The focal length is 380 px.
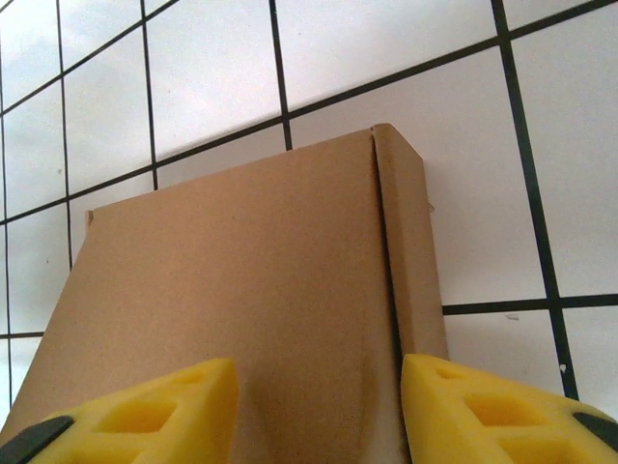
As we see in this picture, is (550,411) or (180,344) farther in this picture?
(180,344)

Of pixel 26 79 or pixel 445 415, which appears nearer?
pixel 445 415

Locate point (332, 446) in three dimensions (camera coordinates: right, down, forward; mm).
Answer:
(5, 46, 83)

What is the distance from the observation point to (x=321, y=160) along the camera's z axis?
12.0 cm

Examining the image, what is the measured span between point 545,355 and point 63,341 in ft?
0.593

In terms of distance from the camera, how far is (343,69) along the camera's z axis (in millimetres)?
177

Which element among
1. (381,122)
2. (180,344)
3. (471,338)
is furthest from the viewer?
(381,122)

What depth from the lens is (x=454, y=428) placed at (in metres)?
0.061

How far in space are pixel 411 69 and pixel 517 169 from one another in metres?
0.061

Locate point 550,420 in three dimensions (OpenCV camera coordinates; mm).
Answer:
(39, 30, 61)

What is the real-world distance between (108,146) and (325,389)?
0.247 meters

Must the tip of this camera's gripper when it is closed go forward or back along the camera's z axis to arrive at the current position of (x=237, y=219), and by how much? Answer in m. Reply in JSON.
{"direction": "forward", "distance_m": 0.035}

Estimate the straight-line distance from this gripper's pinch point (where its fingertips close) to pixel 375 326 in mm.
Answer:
19

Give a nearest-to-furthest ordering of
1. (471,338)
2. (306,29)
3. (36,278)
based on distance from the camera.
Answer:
(471,338)
(306,29)
(36,278)

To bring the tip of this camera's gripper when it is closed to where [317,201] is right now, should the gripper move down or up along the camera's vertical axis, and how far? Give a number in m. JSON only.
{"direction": "up", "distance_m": 0.045}

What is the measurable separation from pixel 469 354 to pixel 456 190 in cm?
6.4

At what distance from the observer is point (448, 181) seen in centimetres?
15.2

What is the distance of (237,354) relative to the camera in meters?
0.105

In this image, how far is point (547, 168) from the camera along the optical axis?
0.445ft

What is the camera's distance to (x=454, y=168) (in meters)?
0.151

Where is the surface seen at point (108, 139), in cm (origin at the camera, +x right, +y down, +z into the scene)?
(-14.0, -6.7, 26.5)

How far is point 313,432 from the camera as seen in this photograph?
8.6 cm

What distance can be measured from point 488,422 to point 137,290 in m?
0.119

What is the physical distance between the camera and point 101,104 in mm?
271

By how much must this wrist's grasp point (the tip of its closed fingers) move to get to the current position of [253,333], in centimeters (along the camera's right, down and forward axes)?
(-1.7, -0.7, 1.2)

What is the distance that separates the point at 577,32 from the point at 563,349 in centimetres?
11.1

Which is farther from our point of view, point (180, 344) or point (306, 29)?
point (306, 29)
